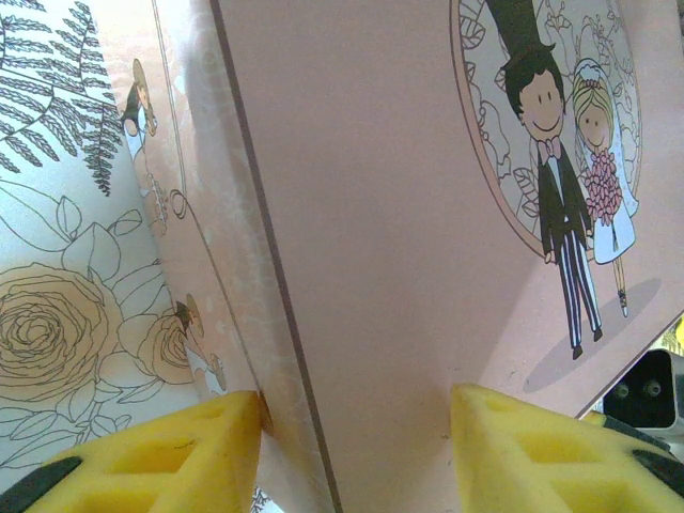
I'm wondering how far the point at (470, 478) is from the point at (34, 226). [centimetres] It comes to 13.2 centimetres.
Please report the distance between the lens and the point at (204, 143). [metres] That's 0.075 metres.
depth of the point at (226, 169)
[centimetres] Looks like 7.1 centimetres.
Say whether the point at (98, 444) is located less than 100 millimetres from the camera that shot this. yes
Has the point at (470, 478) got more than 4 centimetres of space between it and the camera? yes
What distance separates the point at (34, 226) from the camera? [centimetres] The depth is 11.9 centimetres.
